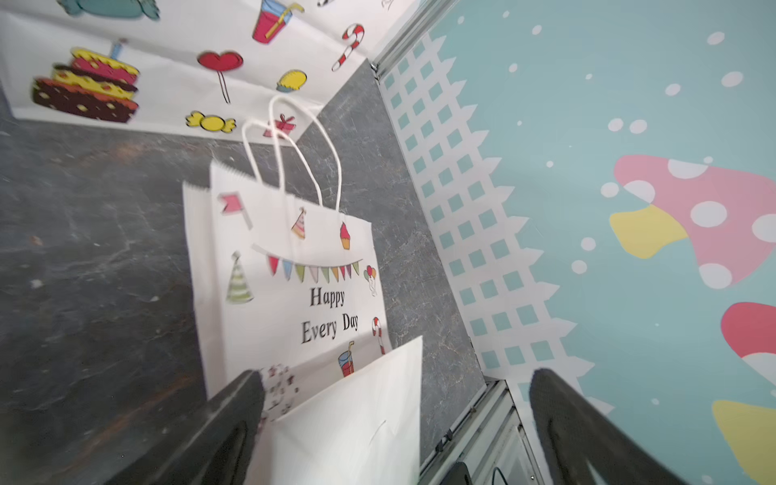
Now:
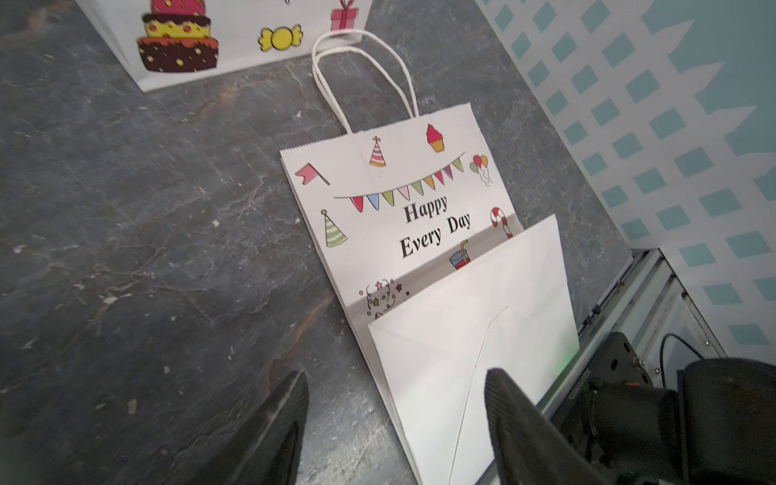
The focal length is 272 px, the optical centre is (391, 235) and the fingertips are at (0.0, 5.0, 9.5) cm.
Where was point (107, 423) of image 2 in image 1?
out of view
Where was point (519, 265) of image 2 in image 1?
[398, 379]
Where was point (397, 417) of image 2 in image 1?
out of view
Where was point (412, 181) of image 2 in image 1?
[322, 265]
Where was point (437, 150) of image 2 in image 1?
[345, 247]
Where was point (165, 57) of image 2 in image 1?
[65, 99]
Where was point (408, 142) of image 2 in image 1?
[326, 228]
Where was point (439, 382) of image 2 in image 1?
out of view
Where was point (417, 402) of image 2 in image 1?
out of view
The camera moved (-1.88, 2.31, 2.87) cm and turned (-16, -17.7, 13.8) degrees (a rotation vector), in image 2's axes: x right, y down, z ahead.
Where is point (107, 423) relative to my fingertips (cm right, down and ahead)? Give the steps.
Same point in image 1: out of view, so can't triangulate
Depth by eye ~ 13.6 cm
Right of the camera ~ -14.3 cm
Down from the camera ~ 8.8 cm
From the fingertips = (right, down, depth) - fingertips = (-14.3, 8.8, 13.6) - (0.0, 5.0, 9.5) = (-14.3, 3.8, 4.1) cm
Is that point where the fingertips would close? no
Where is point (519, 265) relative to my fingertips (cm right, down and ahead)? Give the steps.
Same point in image 1: (398, 379)
Lens distortion: small
With the camera's turn undone = (398, 379) rotated by (16, 17.7, -13.8) degrees = (505, 284)
Shift in y = 284 - 265 = 19 px
Pixels from centre = 284 - 235 = 49 px
Depth = (focal length * move down - pixels from centre * move ahead) / shift = (272 * 2.31 - 49 * 2.87) / 19 = (628.32 - 140.63) / 19 = 487.69 / 19 = 25.7 cm
Right of the camera = (x - centre x) * depth / focal length = (519 - 391) * 25.7 / 272 = 12.1 cm
Down from the camera = (y - centre y) * depth / focal length = (265 - 235) * 25.7 / 272 = 2.8 cm
From the fingertips = (right, down, depth) - fingertips = (12.1, 2.8, 25.7) - (0.0, 5.0, 9.5) = (12.1, -2.2, 16.2) cm
Is that point where the fingertips would close? no
